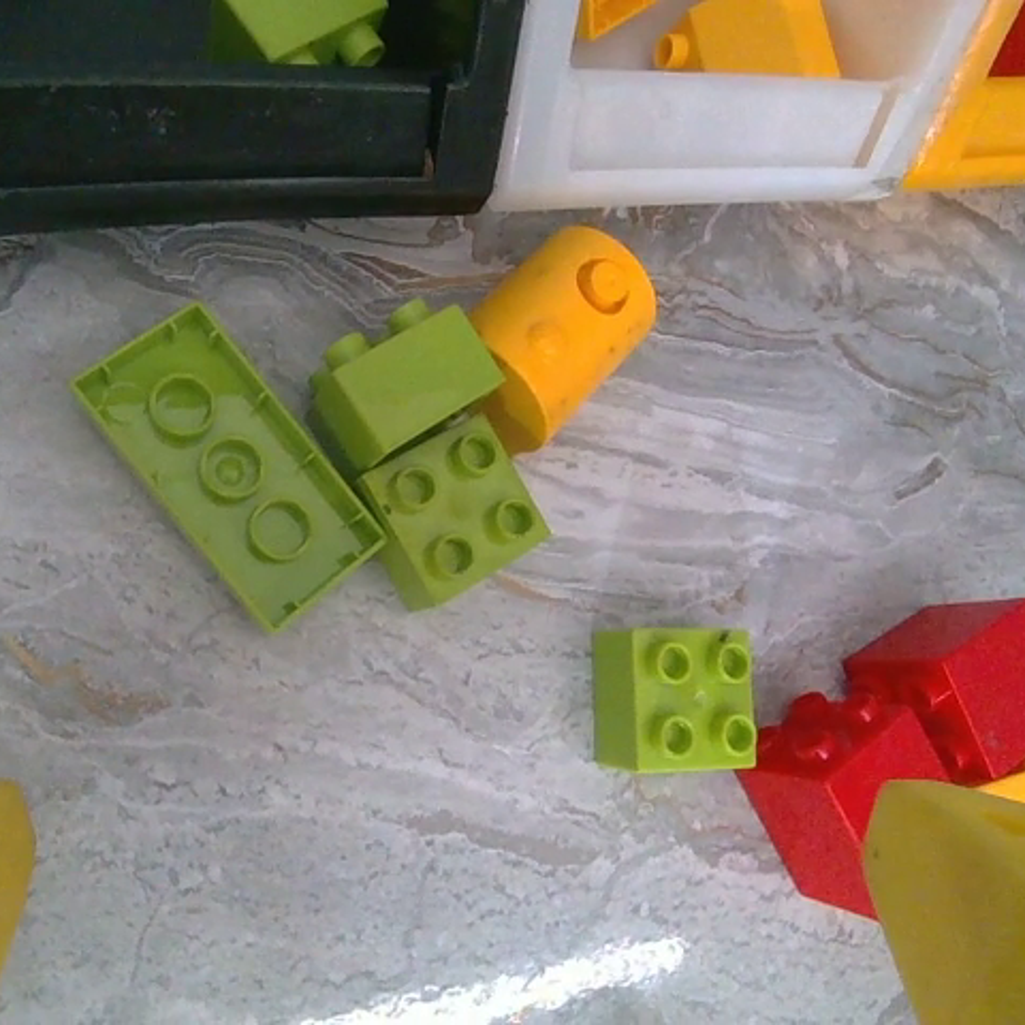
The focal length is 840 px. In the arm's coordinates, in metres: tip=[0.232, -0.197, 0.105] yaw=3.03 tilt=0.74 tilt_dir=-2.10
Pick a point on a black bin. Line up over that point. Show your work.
Black bin: pixel (127, 129)
Where the gripper would land: (298, 770)
Offset right in the image ≈ -0.042 m
Offset up in the image ≈ 0.114 m
Image right, in the arm's axes = (cos(yaw), sin(yaw)) = (cos(3.03), sin(3.03)) = (-0.994, 0.111)
Image up, in the arm's axes = (-sin(yaw), cos(yaw)) = (-0.111, -0.994)
Move = offset right × image right + offset up × image up = -0.042 × (-0.994, 0.111) + 0.114 × (-0.111, -0.994) = (0.029, -0.118) m
Target = tip + move = (0.232, -0.197) + (0.029, -0.118) = (0.261, -0.315) m
Length of the move = √(0.029² + (-0.118)²) = 0.122 m
Already lined up (within 0.02 m)? 0.122 ≥ 0.02, so no
